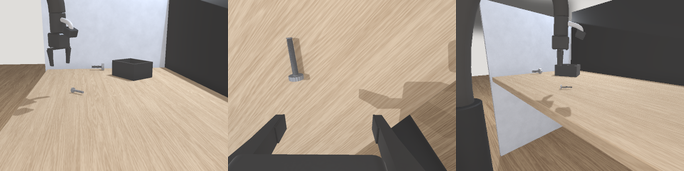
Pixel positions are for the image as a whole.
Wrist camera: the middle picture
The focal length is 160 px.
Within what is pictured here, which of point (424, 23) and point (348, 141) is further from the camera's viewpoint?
point (348, 141)

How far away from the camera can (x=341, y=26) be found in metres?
0.19

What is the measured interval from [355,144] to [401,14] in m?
0.20

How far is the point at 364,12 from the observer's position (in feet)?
0.61

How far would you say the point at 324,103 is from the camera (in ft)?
0.77

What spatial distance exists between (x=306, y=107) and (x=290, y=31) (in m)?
0.11

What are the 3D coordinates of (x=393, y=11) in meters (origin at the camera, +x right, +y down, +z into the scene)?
(0.060, -0.086, 0.186)

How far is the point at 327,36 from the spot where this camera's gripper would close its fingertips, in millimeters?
122

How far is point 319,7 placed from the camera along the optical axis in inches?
7.37

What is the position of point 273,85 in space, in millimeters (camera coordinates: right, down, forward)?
(-97, 0, 227)

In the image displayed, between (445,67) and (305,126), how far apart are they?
21.6 cm

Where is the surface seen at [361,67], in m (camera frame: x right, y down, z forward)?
(0.026, -0.024, 0.212)

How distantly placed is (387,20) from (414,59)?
0.06 m

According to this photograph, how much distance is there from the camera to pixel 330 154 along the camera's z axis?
27.1 cm

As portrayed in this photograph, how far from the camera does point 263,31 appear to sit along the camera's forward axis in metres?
0.20

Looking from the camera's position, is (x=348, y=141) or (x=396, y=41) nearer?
(x=396, y=41)

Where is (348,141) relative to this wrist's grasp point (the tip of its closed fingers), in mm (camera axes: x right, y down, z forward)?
(19, 65, 146)

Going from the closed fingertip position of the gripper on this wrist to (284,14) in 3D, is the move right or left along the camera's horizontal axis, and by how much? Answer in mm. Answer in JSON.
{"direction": "left", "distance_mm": 60}

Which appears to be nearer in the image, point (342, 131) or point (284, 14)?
point (284, 14)

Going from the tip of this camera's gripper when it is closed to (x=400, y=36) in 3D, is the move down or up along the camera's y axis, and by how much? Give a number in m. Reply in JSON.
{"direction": "up", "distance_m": 0.086}

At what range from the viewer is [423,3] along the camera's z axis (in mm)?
182

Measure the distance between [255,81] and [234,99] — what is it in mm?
47

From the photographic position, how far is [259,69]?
0.716 ft

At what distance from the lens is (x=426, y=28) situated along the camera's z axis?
19.2 centimetres
